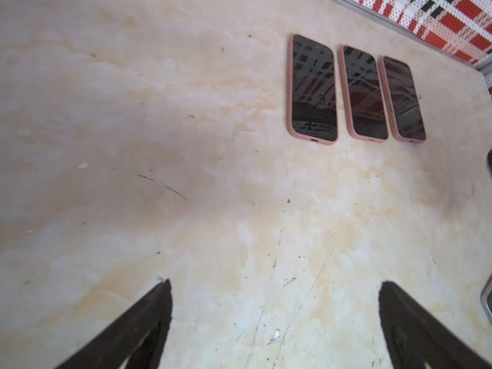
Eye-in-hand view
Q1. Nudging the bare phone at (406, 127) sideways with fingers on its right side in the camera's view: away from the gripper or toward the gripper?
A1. Toward the gripper.

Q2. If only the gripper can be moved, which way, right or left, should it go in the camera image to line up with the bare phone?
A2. Right.

